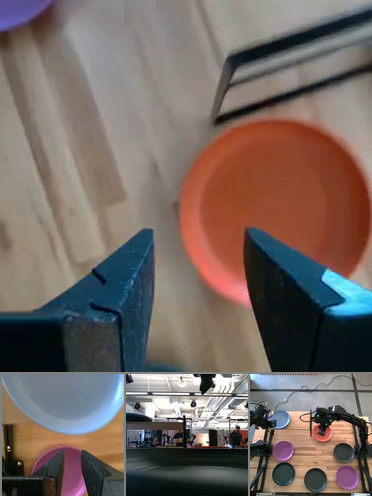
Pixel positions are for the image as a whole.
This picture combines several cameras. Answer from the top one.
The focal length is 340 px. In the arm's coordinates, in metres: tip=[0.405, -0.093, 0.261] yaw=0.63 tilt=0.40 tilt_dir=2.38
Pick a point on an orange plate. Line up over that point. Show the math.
Orange plate: pixel (278, 205)
Spot straight below the gripper: (197, 209)
Offset right in the picture ≈ 0.090 m
Offset up in the picture ≈ 0.004 m
Picture right, in the arm's axes = (cos(yaw), sin(yaw)) = (cos(0.63), sin(0.63)) = (0.808, 0.589)
Picture up, in the arm's axes = (-sin(yaw), cos(yaw)) = (-0.589, 0.808)
Move = offset right * picture right + offset up * picture up = 0.090 * (0.808, 0.589) + 0.004 * (-0.589, 0.808) = (0.070, 0.056) m
Target = tip + move = (0.405, -0.093) + (0.070, 0.056) = (0.475, -0.037) m
Distance to move = sqrt(0.070^2 + 0.056^2) = 0.090 m
Already lined up (within 0.02 m)? 0.090 >= 0.02, so no
